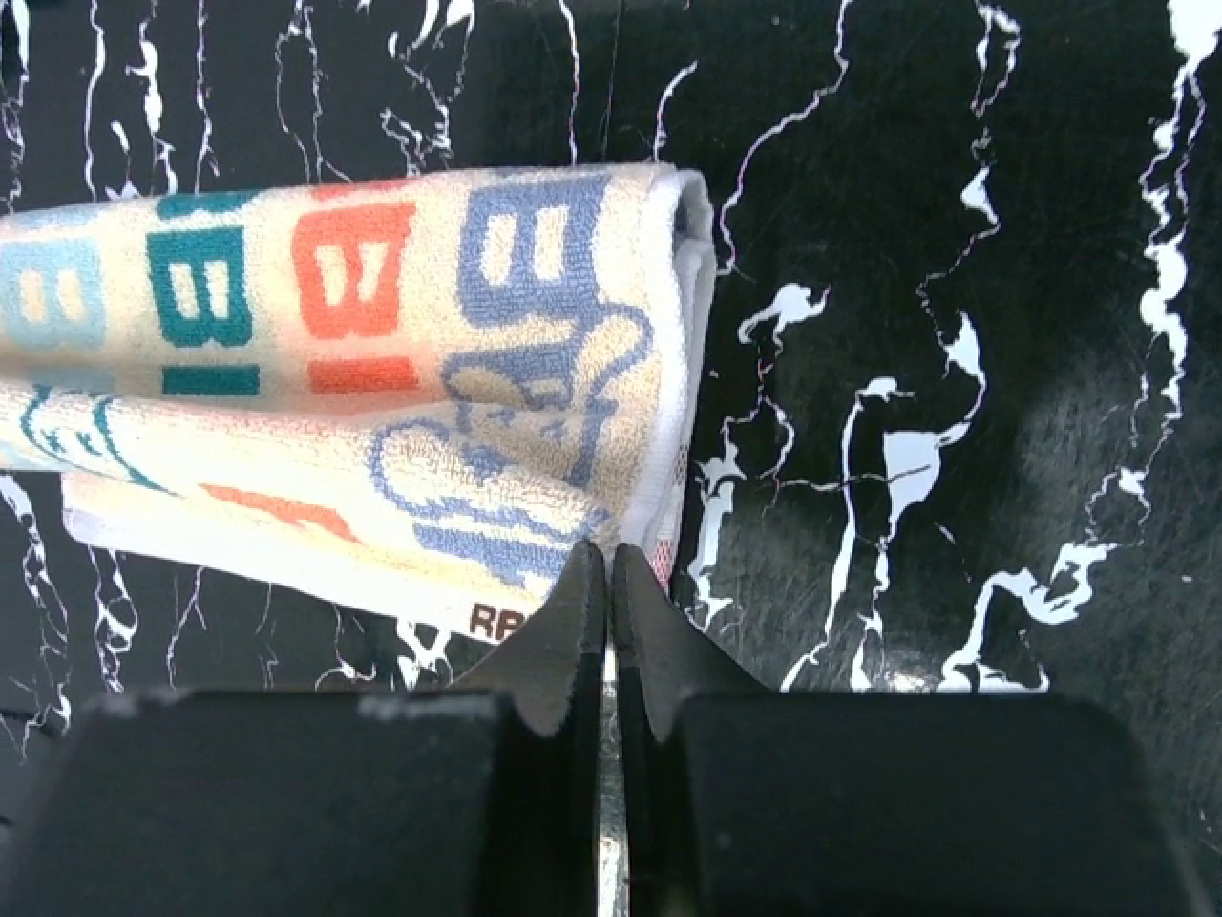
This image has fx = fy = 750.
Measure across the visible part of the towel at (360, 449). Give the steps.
Physical span ~ 12.8 cm
Opposite edges: (351, 186), (366, 608)
Apparent span = sqrt((366 - 351)**2 + (608 - 186)**2) = 422 px
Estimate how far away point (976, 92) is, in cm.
16.2
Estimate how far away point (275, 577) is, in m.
0.257
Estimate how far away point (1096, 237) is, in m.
0.158
